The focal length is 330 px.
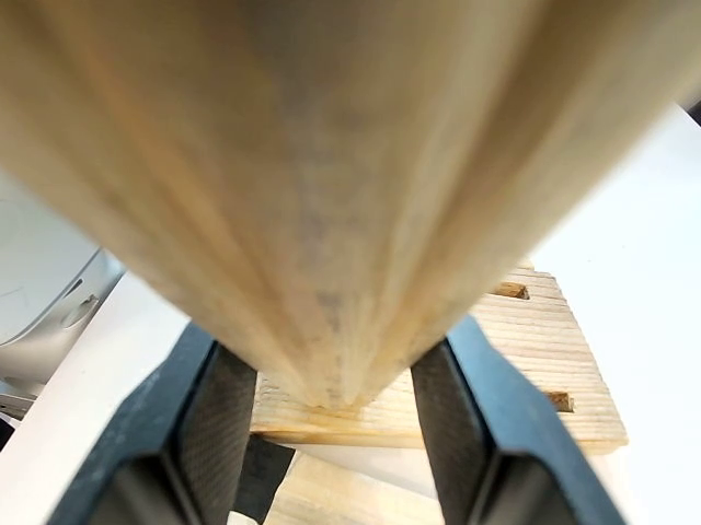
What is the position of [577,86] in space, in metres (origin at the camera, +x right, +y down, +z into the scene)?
(0.027, -0.023, 0.039)

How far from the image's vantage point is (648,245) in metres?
0.313

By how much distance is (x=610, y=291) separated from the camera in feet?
0.905

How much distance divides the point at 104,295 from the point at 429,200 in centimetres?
25.3

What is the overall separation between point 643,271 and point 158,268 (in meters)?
0.379

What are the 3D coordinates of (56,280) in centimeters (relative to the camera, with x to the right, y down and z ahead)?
(-15.8, -0.1, 18.3)

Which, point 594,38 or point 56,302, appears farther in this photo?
point 56,302

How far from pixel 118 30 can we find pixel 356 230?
3.4cm

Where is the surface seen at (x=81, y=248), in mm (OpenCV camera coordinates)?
(-154, -19, 197)

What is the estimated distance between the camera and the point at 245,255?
52 mm

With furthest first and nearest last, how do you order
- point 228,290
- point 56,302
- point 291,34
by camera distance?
point 56,302, point 228,290, point 291,34

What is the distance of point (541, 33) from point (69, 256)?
23.7cm

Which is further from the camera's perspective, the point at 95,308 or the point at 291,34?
the point at 95,308

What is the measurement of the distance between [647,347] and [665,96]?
290mm

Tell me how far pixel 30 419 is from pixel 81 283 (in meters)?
0.083

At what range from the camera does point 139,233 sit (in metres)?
0.050

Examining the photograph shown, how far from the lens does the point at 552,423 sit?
56 millimetres

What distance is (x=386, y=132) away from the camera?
0.040 meters

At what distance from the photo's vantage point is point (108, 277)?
232 mm

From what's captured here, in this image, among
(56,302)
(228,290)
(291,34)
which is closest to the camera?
(291,34)

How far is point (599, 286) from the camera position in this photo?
0.278 metres

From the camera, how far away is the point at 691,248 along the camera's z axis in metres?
0.318
